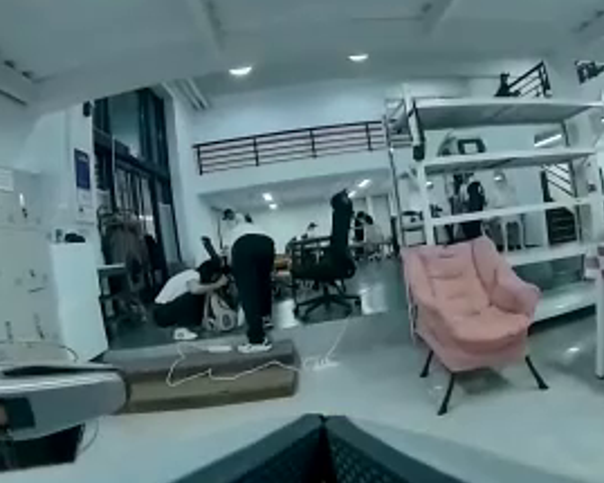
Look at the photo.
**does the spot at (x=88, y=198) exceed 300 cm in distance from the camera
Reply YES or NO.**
YES

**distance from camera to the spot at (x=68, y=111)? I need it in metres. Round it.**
~3.46 m

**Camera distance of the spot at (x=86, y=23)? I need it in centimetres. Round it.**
~215 cm

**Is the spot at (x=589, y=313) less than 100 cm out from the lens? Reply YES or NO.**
NO

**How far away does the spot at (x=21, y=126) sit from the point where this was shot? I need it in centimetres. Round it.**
~269 cm

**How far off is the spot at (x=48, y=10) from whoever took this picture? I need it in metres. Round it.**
~1.88 m

